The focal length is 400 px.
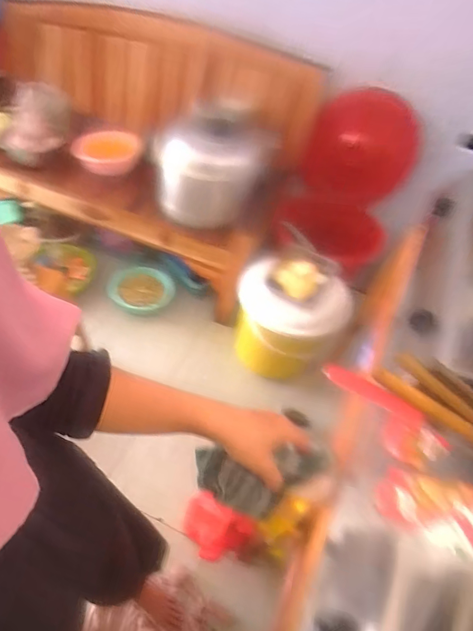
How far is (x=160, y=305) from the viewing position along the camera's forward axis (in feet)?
5.88

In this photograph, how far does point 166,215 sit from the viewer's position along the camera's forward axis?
154.8cm

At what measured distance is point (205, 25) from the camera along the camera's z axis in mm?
1663

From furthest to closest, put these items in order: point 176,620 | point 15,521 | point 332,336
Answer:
point 332,336
point 176,620
point 15,521

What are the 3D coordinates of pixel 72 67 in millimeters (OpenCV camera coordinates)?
(-592, -843, 1499)

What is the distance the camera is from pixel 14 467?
0.618 ft

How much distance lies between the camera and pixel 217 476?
425mm

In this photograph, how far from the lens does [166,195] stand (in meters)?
1.49

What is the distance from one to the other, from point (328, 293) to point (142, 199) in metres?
0.75

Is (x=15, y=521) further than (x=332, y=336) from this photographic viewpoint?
No

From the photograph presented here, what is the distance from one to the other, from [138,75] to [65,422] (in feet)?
4.61

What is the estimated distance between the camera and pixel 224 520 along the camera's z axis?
108.3cm

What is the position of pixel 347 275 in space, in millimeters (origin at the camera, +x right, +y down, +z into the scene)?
(369, -121, 1603)

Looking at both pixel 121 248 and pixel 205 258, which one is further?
pixel 121 248

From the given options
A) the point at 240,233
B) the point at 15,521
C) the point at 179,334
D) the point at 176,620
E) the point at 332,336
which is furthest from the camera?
the point at 179,334

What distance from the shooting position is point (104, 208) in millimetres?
1612

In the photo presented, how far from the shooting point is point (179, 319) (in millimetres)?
1804

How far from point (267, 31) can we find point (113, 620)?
2038mm

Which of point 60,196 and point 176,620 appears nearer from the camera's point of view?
point 176,620

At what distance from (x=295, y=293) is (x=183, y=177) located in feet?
1.72

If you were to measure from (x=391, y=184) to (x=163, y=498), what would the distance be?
55.33 inches

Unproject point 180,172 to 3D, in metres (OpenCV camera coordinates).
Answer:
(-0.200, -0.444, 1.394)

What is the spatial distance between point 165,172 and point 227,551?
1.21 m
